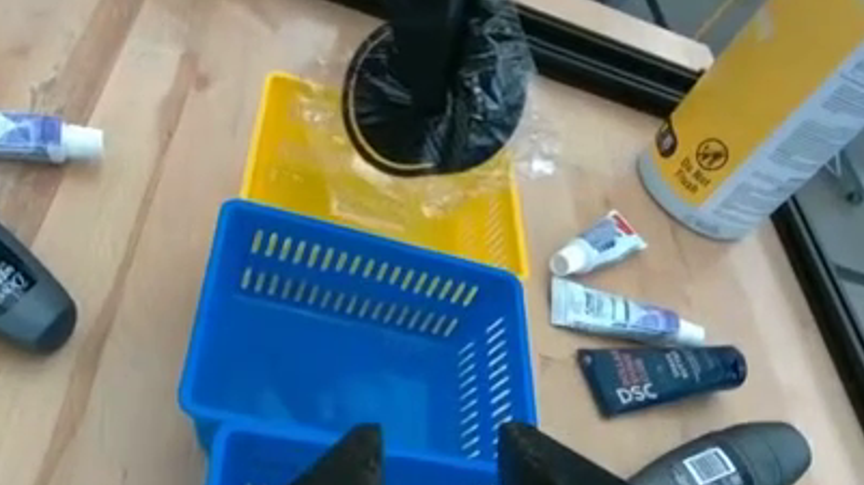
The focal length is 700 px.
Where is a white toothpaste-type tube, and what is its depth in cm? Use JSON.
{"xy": [595, 313], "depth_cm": 43.3}
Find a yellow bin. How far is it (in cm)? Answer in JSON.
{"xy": [451, 212], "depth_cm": 44.0}
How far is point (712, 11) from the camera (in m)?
3.295
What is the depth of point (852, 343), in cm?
50.6
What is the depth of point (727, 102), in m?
0.491
